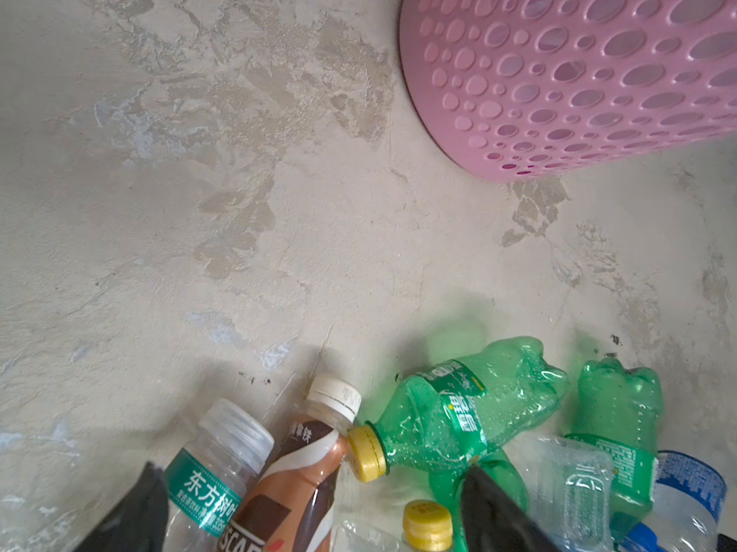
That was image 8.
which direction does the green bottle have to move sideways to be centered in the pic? left
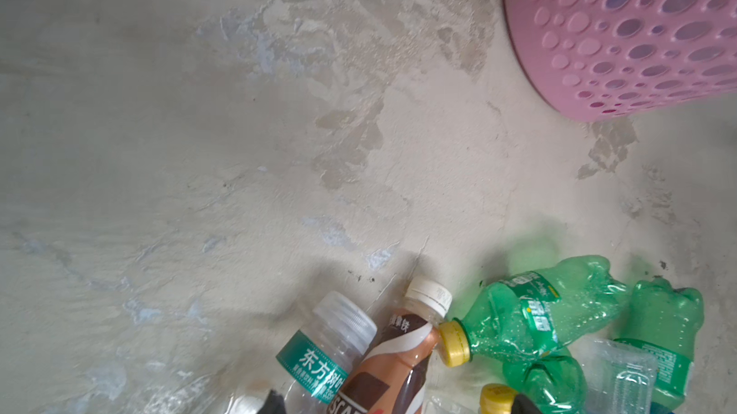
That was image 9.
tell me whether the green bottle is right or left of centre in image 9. right
